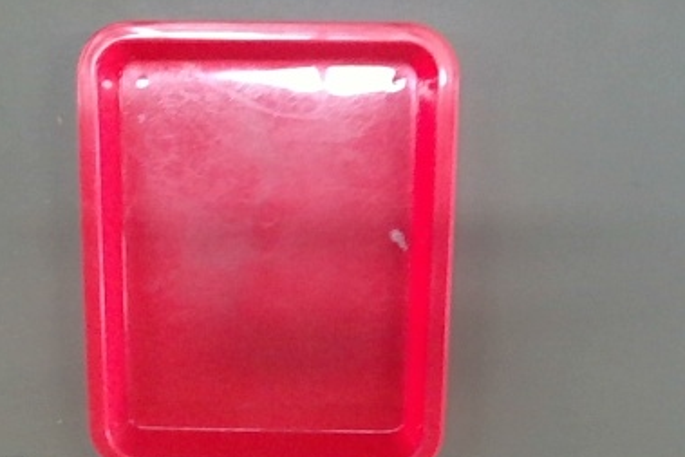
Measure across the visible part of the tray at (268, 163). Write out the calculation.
Physical size ~ 26.4 cm
Edge pixels: (85, 250), (450, 250)
Size in the image = 450 - 85 = 365 px
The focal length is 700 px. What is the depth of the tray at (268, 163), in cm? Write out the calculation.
Depth = focal length * physical size / size in the image = 700 * 26.4 / 365 = 50.6 cm
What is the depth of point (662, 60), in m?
0.505
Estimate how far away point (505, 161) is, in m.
0.518
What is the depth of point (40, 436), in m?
0.557
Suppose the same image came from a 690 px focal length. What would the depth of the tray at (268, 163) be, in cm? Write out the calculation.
Depth = focal length * physical size / size in the image = 690 * 26.4 / 365 = 49.9 cm
